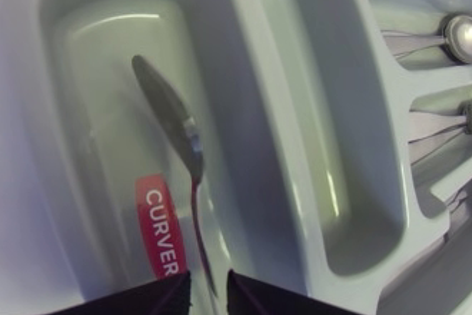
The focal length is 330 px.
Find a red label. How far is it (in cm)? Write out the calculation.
Pixel: (160, 231)
Edges: (142, 230), (176, 221)
Size in the image = √((176 − 142)² + (230 − 221)²) = 35 px
Actual size ≈ 1.3 cm
Distance = focal length × actual size ÷ size in the image = 330 × 1.3 ÷ 35 = 12.3 cm
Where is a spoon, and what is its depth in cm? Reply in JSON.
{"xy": [465, 40], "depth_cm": 18.3}
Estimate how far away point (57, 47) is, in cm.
9.8
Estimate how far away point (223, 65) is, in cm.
9.8
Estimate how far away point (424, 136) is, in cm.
17.6
